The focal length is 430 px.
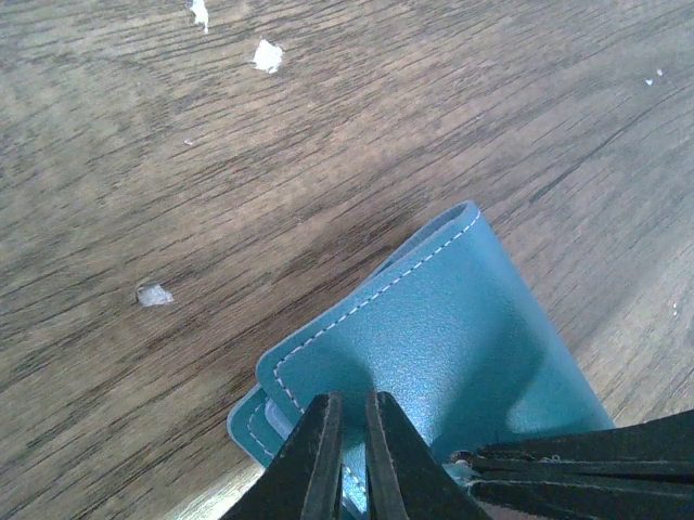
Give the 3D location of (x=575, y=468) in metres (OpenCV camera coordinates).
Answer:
(0.046, 0.042, 0.086)

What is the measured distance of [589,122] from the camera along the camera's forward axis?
0.497ft

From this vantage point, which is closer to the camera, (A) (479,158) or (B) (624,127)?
(A) (479,158)

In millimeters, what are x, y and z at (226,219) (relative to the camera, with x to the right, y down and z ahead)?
(-29, -10, 100)

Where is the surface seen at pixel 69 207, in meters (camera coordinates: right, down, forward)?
(-0.058, -0.012, 0.087)

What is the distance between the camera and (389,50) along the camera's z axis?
0.118 metres

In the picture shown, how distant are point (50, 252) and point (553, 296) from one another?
5.61 inches

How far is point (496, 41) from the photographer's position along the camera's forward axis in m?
0.134

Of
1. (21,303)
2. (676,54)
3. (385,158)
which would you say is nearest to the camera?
(21,303)

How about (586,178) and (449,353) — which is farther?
(586,178)

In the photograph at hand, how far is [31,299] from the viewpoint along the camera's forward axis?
3.32 inches

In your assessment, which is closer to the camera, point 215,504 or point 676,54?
point 215,504

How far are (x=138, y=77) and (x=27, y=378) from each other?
0.067 metres

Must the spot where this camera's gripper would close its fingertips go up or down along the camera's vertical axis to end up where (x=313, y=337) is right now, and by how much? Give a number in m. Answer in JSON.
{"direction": "up", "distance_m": 0.018}

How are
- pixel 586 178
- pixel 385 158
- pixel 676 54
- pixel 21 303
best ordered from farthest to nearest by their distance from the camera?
pixel 676 54
pixel 586 178
pixel 385 158
pixel 21 303

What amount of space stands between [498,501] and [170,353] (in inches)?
3.09

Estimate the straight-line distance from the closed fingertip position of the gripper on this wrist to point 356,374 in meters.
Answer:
0.010

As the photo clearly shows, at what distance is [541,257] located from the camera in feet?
0.462

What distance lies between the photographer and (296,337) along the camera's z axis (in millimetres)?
95

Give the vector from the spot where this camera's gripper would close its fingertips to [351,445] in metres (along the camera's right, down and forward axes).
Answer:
(0.000, 0.007, 0.002)

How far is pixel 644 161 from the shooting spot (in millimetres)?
164

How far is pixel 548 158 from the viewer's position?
0.469ft

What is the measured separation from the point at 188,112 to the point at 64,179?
30 mm

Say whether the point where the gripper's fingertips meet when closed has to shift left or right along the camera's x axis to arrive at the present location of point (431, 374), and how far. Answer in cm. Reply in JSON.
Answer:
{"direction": "right", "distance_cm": 1.8}

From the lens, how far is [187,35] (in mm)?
97

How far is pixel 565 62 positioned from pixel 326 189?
103 millimetres

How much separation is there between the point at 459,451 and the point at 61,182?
107 millimetres
